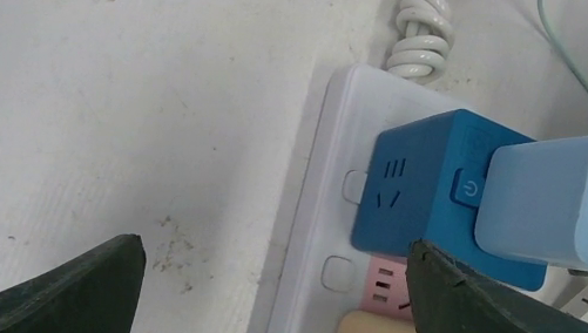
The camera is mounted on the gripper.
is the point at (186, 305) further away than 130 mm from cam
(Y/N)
Y
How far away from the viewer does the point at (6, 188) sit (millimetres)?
222 mm from the camera.
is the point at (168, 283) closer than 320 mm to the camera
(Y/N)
Y
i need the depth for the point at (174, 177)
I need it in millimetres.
I'd say 245 mm.
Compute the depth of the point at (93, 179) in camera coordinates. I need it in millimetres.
About 234 mm.
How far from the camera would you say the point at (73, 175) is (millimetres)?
Depth: 232 mm.
